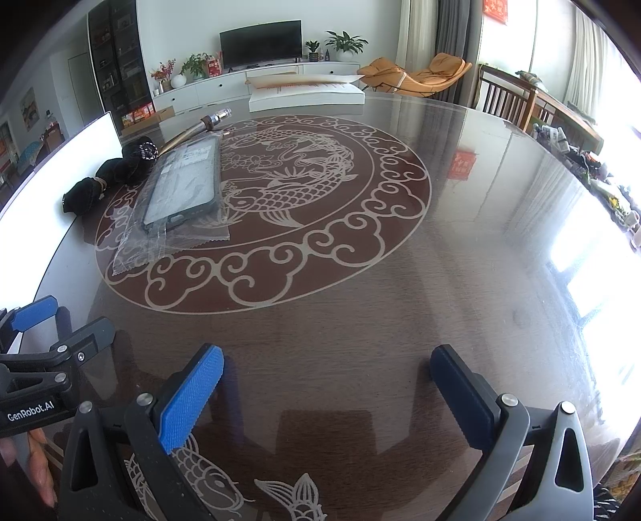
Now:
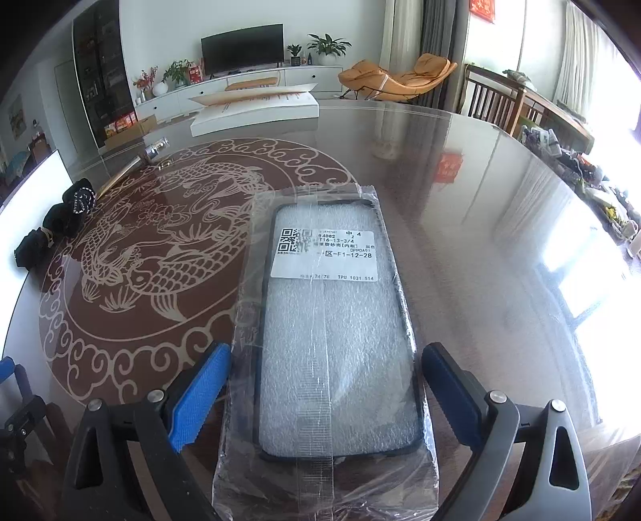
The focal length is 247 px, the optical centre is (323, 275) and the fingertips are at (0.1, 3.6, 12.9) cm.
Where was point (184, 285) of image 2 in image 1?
[294, 204]
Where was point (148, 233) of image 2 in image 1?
[239, 173]
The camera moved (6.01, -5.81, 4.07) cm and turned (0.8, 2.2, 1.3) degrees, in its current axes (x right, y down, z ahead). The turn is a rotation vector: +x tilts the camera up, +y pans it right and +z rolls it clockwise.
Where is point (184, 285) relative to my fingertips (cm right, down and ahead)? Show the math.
In image 1: (294, 204)
Lens distortion: too large to triangulate
Depth by eye ≈ 14.2 cm
Right of the camera ≈ -9.0 cm
Down from the camera ≈ 0.7 cm
Offset = (right, down, depth) − fingertips = (-9.0, 0.7, 14.2) − (0.1, 3.6, 12.9) = (-9.1, -2.9, 1.3) cm
Is that point where the fingertips would close? no
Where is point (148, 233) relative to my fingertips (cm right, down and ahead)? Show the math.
In image 1: (239, 173)
Lens distortion: too large to triangulate
Depth by eye ≈ 17.5 cm
Right of the camera ≈ -15.4 cm
Down from the camera ≈ -3.7 cm
Offset = (right, down, depth) − fingertips = (-15.4, -3.7, 17.5) − (0.1, 3.6, 12.9) = (-15.5, -7.3, 4.6) cm
Is that point where the fingertips would close? no
